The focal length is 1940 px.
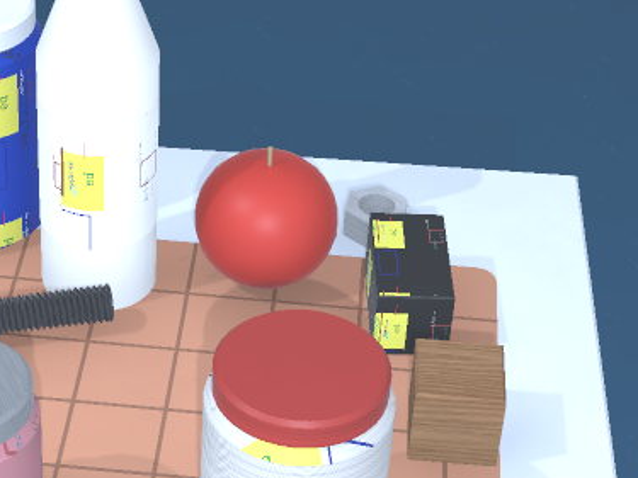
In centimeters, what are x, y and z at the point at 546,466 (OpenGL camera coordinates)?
(10.9, -10.9, -92.9)

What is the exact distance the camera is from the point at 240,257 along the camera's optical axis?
98.5 centimetres

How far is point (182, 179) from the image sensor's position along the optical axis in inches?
43.19

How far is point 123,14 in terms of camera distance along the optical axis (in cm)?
91.0

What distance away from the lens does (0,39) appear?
956 mm

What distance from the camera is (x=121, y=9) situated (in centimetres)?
90.9

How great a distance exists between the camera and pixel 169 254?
1040mm

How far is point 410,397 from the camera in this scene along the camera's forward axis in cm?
93.6

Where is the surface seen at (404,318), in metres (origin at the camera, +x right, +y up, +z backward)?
(0.043, -0.040, -0.971)

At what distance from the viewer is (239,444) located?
796 mm
